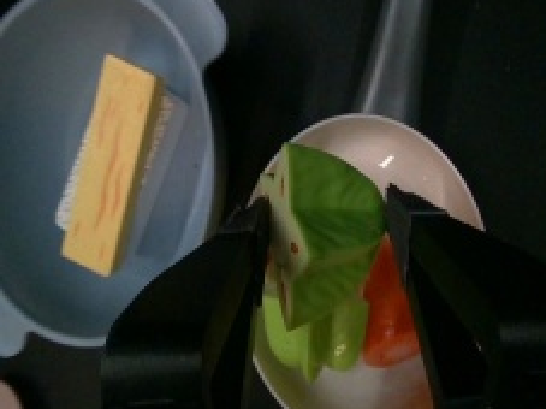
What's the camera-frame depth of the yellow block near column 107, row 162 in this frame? About 16.3 centimetres.
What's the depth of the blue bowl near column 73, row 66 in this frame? About 18.3 centimetres.
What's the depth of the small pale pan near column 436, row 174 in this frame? About 17.4 centimetres.
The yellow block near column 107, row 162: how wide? 2.7 centimetres or so.
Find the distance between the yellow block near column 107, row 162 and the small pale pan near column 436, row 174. Somewhere around 14.7 centimetres.
